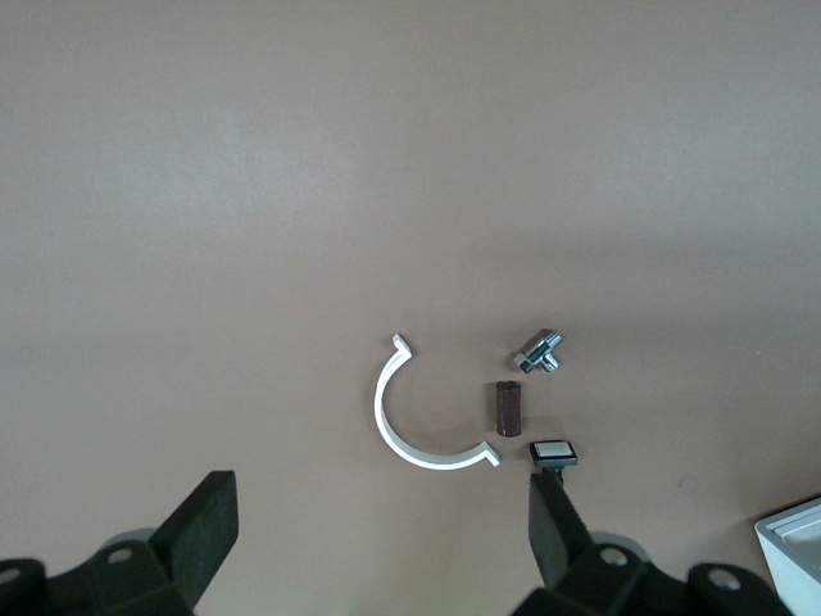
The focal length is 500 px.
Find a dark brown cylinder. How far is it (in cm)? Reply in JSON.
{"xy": [508, 390], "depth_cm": 58.0}
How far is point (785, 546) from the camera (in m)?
0.584
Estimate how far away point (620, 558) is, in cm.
10.6
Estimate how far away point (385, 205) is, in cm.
55.6
